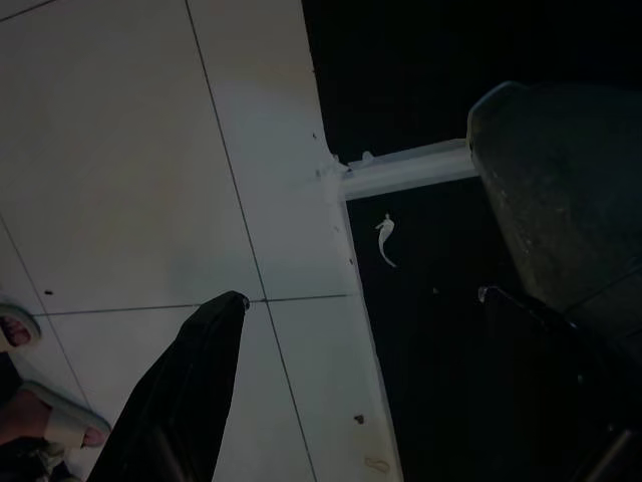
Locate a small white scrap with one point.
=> (387, 227)
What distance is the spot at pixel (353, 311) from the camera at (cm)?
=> roughly 74.2 centimeters
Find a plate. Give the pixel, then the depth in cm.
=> This photo doesn't show any plate.
